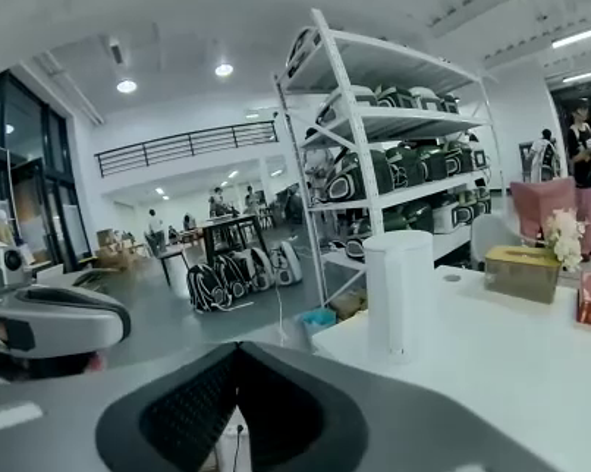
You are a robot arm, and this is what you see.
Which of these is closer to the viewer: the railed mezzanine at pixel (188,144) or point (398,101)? point (398,101)
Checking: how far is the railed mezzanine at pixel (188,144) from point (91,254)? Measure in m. 4.28
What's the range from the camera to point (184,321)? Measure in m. 1.69
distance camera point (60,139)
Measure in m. 3.35
